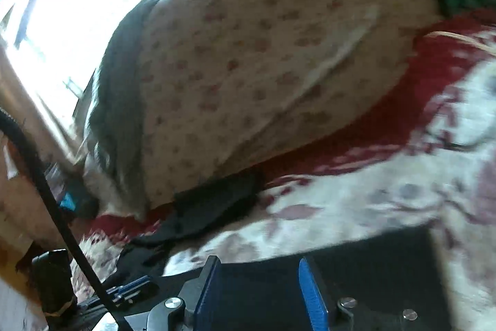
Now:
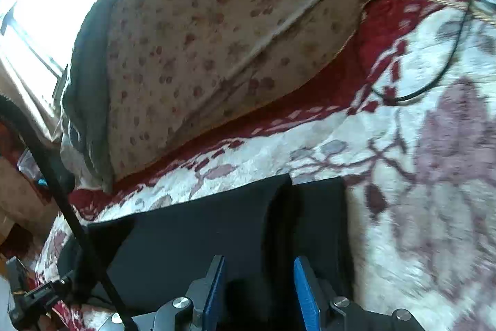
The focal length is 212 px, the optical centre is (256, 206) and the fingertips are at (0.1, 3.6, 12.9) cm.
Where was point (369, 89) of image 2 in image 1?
[425, 130]
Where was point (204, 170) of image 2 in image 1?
[275, 208]
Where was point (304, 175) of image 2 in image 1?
[391, 219]
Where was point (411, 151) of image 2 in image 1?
[471, 195]
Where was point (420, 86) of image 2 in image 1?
[476, 137]
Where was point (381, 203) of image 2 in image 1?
[454, 241]
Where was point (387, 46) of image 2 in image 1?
[439, 89]
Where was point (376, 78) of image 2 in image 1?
[431, 120]
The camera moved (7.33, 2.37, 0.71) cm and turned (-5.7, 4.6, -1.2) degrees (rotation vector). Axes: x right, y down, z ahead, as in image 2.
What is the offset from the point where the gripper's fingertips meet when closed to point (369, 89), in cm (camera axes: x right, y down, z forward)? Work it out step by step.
Match in image 1: (425, 130)
Lens distortion: too large to triangulate
Estimated depth ≈ 19.5 cm
Right of the camera ≈ 13.3 cm
Down from the camera ≈ -13.8 cm
From the fingertips = (right, down, depth) − fingertips = (13.3, -13.8, 19.5) − (0.1, 3.6, 12.9) = (13.2, -17.4, 6.6) cm
Between the fingers? no
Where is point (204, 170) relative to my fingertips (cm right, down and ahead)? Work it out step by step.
Match in image 1: (275, 208)
Lens distortion: small
Corrected for the turn = (275, 208) rotated by (5.7, -4.6, 1.2) degrees = (258, 187)
Disparity in x = 258 − 204 = 54 px
Pixels from centre = 258 − 256 = 2 px
Depth = (focal length × move right − pixels from centre × move ahead) ÷ disparity = (212 × 7.33 − 2 × 0.71) ÷ 54 = (1553.96 − 1.42) ÷ 54 = 1552.54 ÷ 54 = 28.8 cm
Right of the camera ≈ -7.4 cm
Down from the camera ≈ -5.1 cm
From the fingertips = (right, down, depth) − fingertips = (-7.4, -5.1, 28.8) − (0.1, 3.6, 12.9) = (-7.5, -8.7, 15.9) cm
Between the fingers? no
